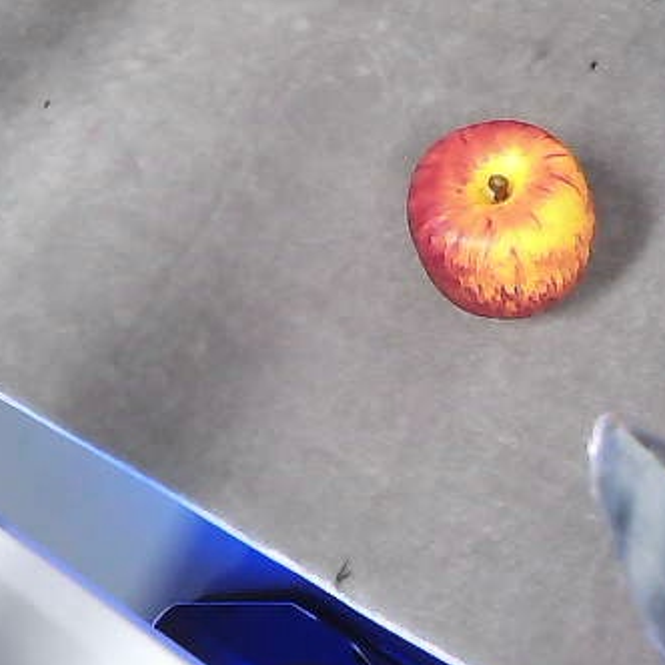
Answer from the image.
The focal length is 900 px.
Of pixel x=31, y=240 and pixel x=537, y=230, pixel x=31, y=240 is lower.
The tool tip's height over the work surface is twenty-three centimetres.
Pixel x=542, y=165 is six centimetres above the work surface.
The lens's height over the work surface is thirty-six centimetres.
